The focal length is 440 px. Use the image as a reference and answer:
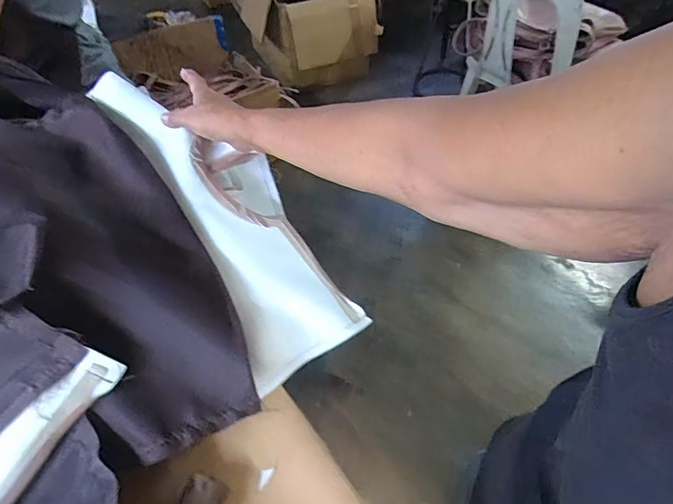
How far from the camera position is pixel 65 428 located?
1.072 ft

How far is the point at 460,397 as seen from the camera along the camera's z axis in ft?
3.96

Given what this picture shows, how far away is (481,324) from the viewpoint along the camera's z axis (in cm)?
133.0

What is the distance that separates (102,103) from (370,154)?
0.39m

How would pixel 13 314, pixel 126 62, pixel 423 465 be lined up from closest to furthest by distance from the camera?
pixel 13 314
pixel 423 465
pixel 126 62

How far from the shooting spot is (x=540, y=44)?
1.31 m

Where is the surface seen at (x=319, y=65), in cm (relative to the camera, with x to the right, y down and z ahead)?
(-8.0, -87.2, 207.0)

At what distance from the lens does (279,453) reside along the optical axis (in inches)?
14.98

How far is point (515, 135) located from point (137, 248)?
1.119 ft

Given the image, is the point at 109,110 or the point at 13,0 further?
the point at 13,0

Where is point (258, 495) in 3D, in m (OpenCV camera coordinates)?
(-0.064, 0.198, 0.359)

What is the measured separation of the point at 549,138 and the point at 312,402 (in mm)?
1036

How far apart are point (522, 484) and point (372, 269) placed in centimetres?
117.8

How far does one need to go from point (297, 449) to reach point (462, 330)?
40.43 inches

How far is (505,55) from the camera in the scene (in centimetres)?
143.7

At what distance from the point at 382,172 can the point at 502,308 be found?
112.1cm

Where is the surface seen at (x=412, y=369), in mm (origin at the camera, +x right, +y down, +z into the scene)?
(215, 333, 1256)

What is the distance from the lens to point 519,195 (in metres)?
0.25

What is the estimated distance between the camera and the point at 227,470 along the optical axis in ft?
1.23

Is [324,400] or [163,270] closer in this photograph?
[163,270]

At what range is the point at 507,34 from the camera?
4.529 ft

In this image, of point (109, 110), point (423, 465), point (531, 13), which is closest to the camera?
point (109, 110)

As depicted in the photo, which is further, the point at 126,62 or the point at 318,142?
the point at 126,62
